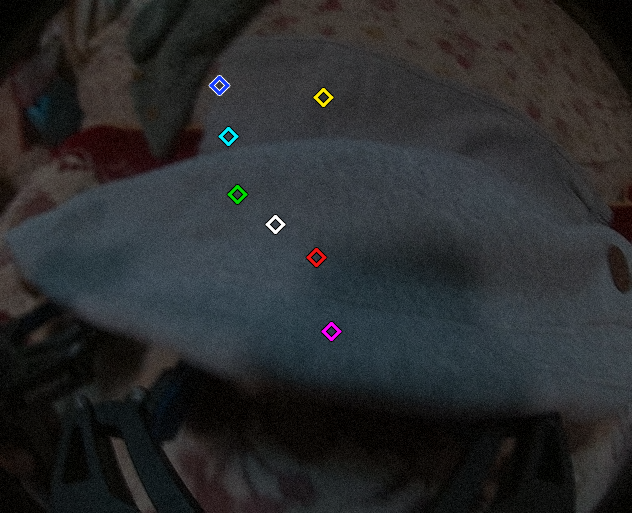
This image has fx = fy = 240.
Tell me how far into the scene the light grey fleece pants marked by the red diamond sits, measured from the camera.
It's about 13.0 centimeters away.
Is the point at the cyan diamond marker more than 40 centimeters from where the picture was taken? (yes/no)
no
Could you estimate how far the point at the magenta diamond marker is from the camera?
That's 10.2 centimeters.
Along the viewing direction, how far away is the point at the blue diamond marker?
It's roughly 20.6 centimeters from the lens.
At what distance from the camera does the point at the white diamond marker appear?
Estimated at 14.1 centimeters.
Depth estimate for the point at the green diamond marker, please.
Its depth is about 14.8 centimeters.
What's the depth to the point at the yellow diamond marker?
About 19.1 centimeters.
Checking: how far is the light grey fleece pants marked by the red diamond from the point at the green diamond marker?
approx 6.9 centimeters
